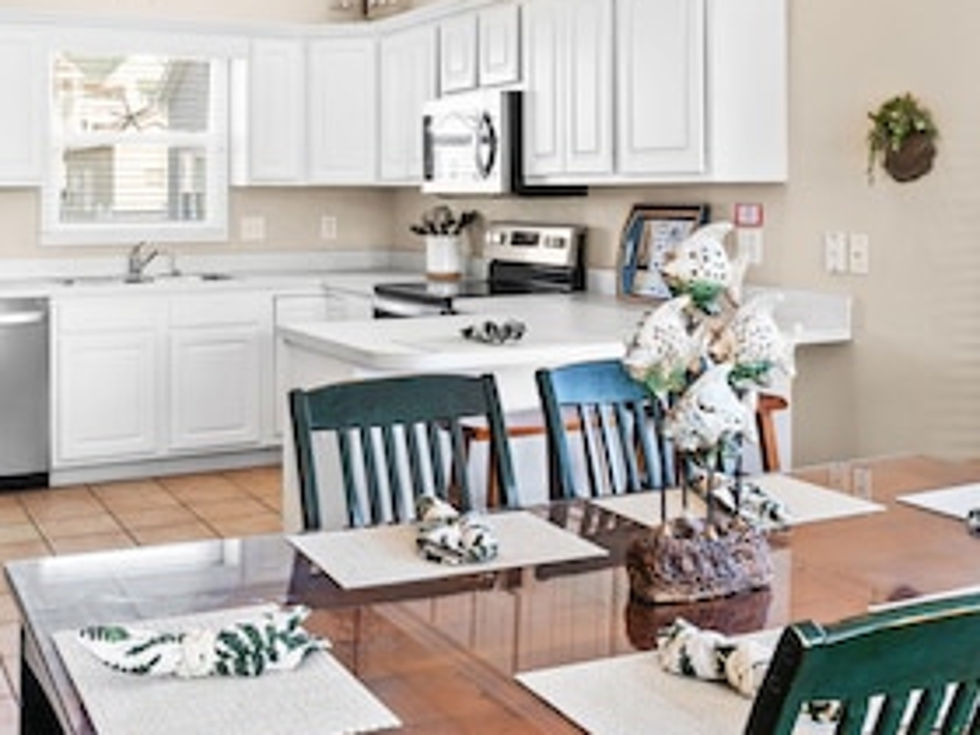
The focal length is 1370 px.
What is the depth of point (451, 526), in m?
2.064
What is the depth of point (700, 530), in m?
1.885
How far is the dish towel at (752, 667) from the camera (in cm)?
155.1
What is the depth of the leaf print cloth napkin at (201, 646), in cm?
158.2
